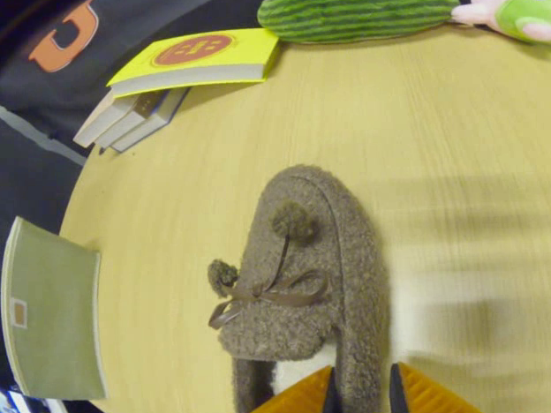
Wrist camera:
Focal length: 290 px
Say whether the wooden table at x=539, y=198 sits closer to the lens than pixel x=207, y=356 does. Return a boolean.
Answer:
True
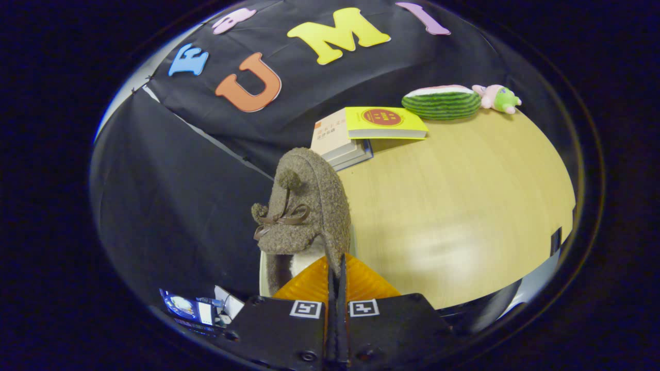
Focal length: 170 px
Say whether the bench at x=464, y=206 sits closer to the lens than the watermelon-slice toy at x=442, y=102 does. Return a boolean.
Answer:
True
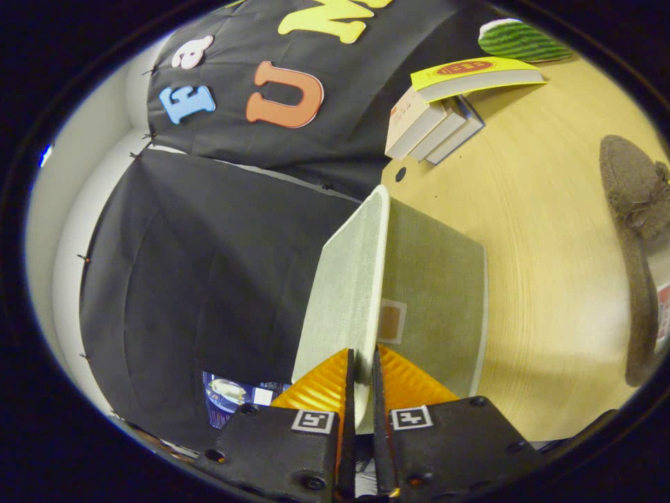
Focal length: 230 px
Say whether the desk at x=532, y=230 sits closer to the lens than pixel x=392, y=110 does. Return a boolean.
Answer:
True
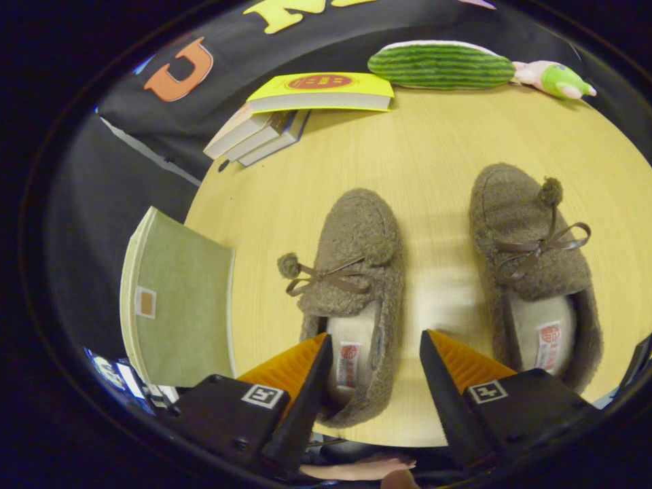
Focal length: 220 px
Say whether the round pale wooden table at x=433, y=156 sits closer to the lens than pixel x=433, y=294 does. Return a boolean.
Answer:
False
